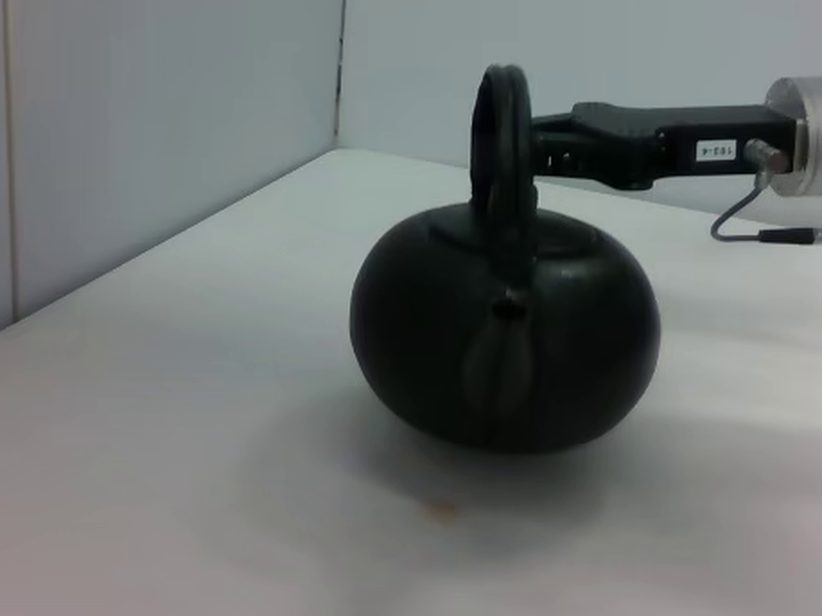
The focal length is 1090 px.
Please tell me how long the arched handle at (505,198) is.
9.2 centimeters
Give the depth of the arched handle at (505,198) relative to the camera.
44.6 centimeters
